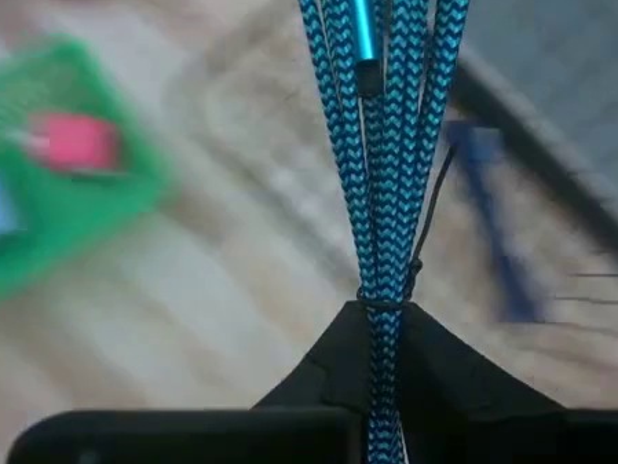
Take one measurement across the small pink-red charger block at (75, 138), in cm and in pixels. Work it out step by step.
Real span ≈ 3.8 cm
Edge pixels: (74, 172), (77, 114)
Apparent span = √((77 - 74)² + (172 - 114)²) = 58 px
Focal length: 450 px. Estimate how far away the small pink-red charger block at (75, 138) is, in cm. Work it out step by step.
Depth = focal length · real span / apparent span = 450 · 3.8 / 58 = 29.5 cm
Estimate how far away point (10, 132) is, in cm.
29.2
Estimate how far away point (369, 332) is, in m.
0.087
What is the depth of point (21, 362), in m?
0.283
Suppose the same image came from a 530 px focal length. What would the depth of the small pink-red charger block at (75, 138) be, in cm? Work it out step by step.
Depth = focal length · real span / apparent span = 530 · 3.8 / 58 = 34.7 cm
